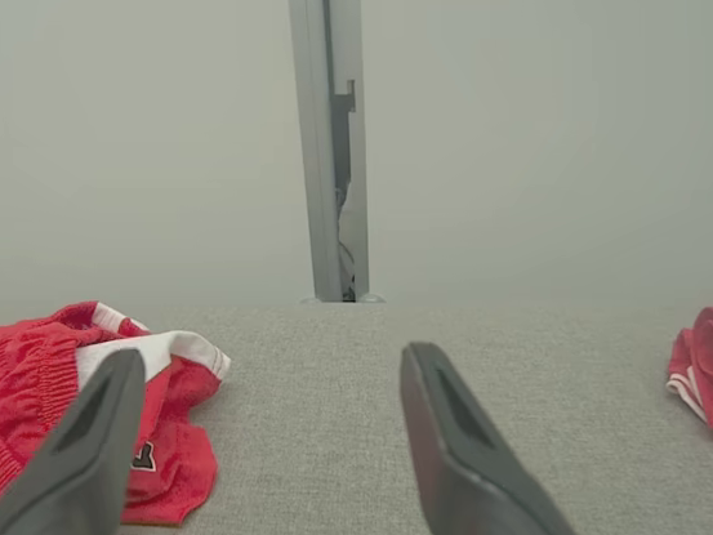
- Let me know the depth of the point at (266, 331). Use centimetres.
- Roughly 44.2 centimetres from the viewpoint.
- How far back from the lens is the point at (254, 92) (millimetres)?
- Around 713 millimetres.
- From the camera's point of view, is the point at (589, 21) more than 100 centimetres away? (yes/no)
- no
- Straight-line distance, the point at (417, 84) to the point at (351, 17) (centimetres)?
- About 9.8 centimetres.
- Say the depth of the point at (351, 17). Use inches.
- Around 27.1 inches.
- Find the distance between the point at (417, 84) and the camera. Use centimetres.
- Estimated at 70.6 centimetres.
